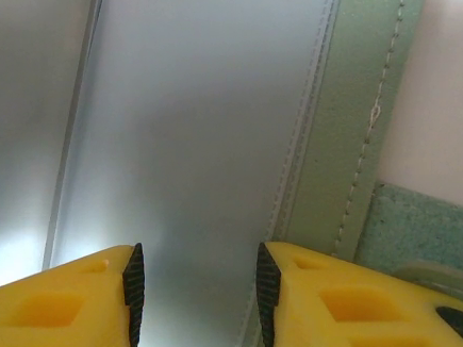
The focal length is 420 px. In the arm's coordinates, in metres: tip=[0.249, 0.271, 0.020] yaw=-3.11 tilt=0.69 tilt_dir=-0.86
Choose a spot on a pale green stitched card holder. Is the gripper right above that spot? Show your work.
Pale green stitched card holder: at (363, 86)
Spot straight below the gripper: (207, 262)
Error right in the picture ≈ 0.035 m
Error up in the picture ≈ 0.038 m
Picture right, in the arm's axes = (cos(yaw), sin(yaw)) = (cos(-3.11), sin(-3.11)) = (-1.000, -0.032)
Picture up, in the arm's axes = (-sin(yaw), cos(yaw)) = (0.032, -1.000)
Move = error right * picture right + error up * picture up = 0.035 * (-1.000, -0.032) + 0.038 * (0.032, -1.000) = (-0.034, -0.039) m
Target = tip + move = (0.249, 0.271) + (-0.034, -0.039) = (0.215, 0.232) m
Length of the move = sqrt((-0.034)^2 + (-0.039)^2) = 0.052 m
Lined up (within 0.02 m)? 0.052 >= 0.02, so no
